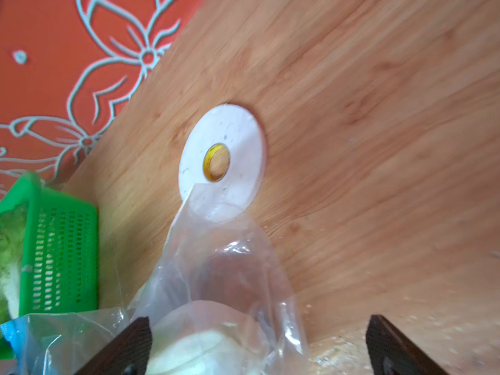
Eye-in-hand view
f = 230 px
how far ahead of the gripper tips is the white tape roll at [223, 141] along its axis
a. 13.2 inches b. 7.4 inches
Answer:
b
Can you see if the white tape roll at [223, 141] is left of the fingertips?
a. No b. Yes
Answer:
b
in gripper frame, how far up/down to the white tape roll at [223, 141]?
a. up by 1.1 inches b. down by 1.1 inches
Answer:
a
